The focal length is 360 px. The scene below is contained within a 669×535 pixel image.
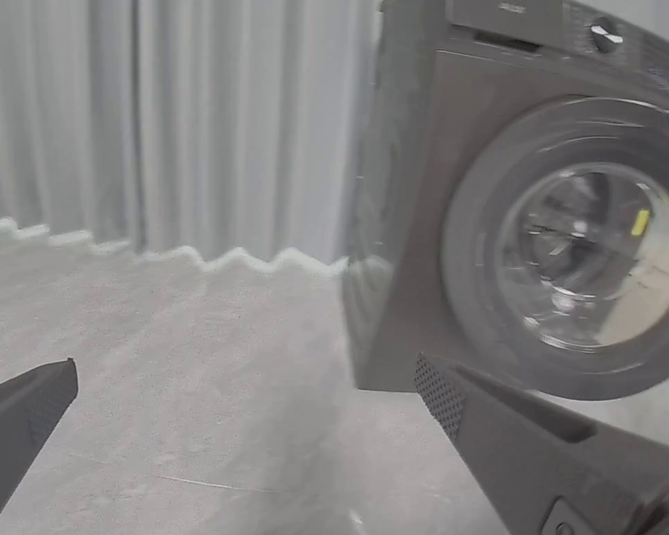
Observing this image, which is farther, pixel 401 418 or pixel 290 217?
pixel 290 217

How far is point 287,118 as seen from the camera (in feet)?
3.229

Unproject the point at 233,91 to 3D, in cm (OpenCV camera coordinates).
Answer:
(-27.6, -50.0, 92.1)

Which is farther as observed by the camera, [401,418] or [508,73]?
[401,418]

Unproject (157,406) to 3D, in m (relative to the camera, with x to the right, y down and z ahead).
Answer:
(-0.354, 0.311, 0.699)

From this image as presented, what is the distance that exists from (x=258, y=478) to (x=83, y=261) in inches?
34.64

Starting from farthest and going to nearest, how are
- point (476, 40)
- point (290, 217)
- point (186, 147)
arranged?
point (290, 217), point (186, 147), point (476, 40)

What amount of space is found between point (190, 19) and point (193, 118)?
0.290m

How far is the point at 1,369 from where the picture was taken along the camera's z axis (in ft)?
2.016

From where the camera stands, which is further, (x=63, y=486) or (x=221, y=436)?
(x=221, y=436)

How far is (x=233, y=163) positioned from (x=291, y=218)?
0.264 metres

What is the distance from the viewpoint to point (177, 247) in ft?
3.842

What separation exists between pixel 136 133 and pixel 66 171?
0.316 meters

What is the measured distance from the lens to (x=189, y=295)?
101.6 cm

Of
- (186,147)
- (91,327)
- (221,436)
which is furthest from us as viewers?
(186,147)

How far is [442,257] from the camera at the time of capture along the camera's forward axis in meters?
0.642

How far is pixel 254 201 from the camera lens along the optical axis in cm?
110.8

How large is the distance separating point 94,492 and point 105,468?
0.172ft

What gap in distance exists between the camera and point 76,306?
85.3 cm

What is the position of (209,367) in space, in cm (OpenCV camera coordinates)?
(-28.1, 24.5, 82.1)

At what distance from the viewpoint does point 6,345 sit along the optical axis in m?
0.670

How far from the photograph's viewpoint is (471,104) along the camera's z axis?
0.515m

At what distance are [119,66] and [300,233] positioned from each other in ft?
2.569
